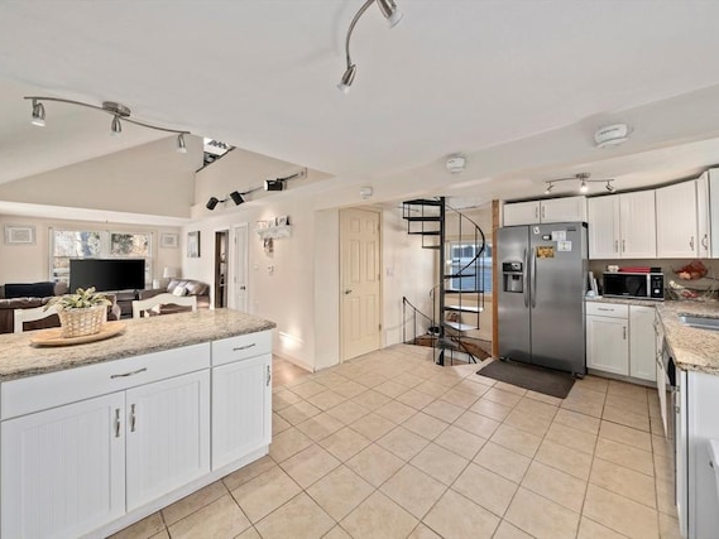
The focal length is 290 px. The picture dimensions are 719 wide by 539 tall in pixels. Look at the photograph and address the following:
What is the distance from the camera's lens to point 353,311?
4147 millimetres

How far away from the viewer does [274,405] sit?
289cm

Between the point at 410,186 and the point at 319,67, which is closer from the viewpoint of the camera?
the point at 319,67

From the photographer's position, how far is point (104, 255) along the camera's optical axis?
685cm

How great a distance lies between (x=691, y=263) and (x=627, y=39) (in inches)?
136

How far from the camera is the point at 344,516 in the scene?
162cm

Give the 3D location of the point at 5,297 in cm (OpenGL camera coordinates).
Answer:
(-619, -49, -543)

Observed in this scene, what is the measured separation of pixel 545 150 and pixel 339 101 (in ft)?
4.71

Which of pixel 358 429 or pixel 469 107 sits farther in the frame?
pixel 358 429

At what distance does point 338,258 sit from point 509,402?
2.55 metres

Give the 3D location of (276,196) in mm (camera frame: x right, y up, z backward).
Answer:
(-1158, 1034, -4198)

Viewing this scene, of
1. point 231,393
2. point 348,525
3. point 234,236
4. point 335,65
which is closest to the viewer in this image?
point 335,65

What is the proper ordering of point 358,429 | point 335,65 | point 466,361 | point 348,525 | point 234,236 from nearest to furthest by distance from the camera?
point 335,65 → point 348,525 → point 358,429 → point 466,361 → point 234,236

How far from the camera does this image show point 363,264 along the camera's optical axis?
4270mm

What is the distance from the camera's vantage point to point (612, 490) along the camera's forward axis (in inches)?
67.8

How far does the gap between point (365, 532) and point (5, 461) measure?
1630 mm

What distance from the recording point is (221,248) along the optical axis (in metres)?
6.35

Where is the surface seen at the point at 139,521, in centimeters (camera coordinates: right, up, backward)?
(-118, -136, -164)

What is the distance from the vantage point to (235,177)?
515 centimetres

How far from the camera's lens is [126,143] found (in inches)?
156

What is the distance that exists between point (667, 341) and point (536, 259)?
2000 millimetres

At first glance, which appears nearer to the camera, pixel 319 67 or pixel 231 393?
pixel 319 67

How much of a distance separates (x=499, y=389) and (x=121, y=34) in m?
3.76
